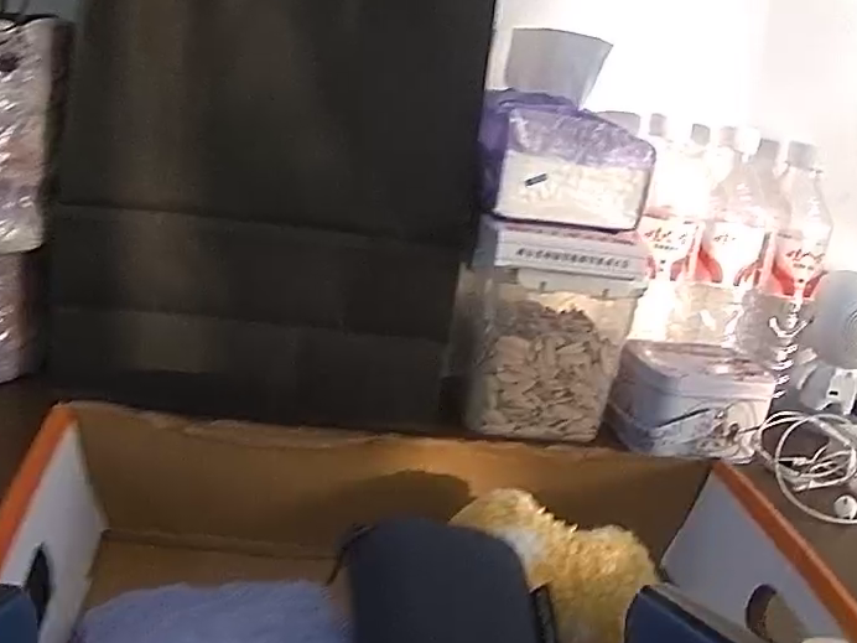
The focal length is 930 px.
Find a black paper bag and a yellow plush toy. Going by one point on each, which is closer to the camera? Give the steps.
Black paper bag: at (271, 171), depth: about 55.5 cm
Yellow plush toy: at (569, 561), depth: about 37.7 cm
Depths: 37.7 < 55.5
Closer to the camera: yellow plush toy
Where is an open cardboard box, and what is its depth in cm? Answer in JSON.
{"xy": [401, 451], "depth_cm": 43.2}
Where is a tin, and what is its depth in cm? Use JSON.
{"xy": [692, 400], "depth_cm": 59.9}
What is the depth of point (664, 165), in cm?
64.6
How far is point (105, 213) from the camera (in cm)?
55.7
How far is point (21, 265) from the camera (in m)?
0.582
